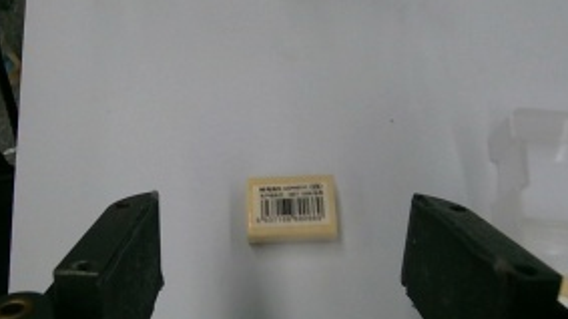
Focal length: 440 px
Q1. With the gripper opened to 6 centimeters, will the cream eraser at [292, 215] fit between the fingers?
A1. yes

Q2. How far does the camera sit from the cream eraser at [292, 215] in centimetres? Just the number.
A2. 15.7

